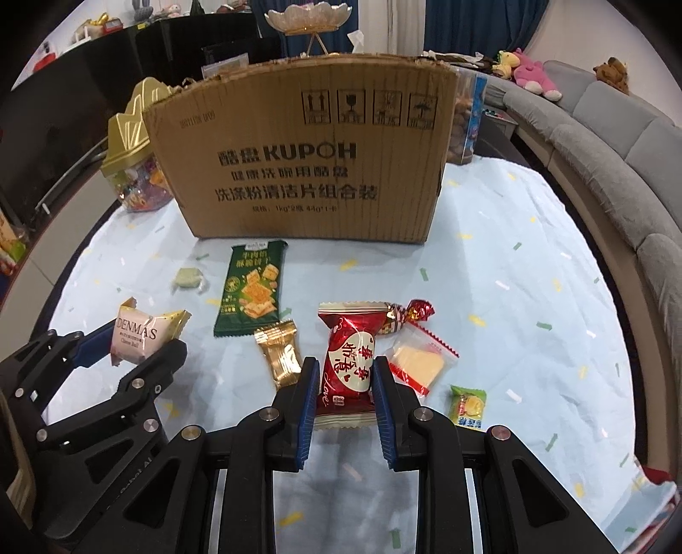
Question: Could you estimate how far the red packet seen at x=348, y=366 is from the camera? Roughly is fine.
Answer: About 0.11m

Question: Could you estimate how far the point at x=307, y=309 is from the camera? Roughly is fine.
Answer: About 0.19m

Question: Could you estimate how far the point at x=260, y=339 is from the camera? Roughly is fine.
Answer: About 0.17m

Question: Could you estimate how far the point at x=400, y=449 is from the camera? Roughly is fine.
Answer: About 0.06m

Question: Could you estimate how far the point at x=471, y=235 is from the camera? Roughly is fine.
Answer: About 0.23m

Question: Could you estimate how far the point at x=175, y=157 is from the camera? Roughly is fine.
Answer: About 0.16m

